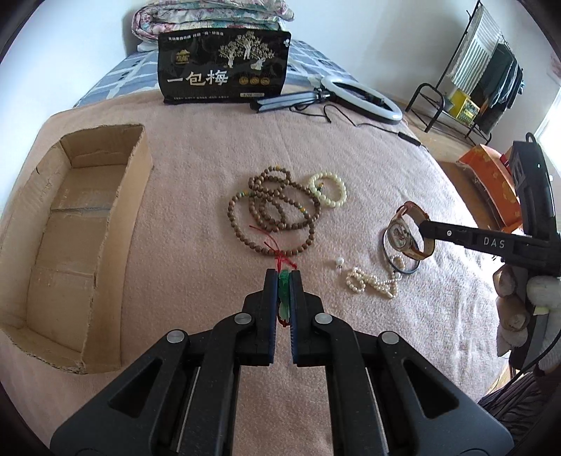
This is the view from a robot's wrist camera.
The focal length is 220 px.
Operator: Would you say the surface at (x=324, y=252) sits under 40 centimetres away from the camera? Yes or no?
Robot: Yes.
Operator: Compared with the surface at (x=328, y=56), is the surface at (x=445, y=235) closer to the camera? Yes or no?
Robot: Yes.
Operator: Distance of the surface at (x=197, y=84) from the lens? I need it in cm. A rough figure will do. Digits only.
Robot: 31
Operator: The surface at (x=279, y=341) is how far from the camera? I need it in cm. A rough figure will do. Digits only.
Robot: 17
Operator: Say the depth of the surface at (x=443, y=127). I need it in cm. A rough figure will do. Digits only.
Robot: 172
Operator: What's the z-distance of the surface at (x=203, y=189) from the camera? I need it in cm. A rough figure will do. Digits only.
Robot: 24
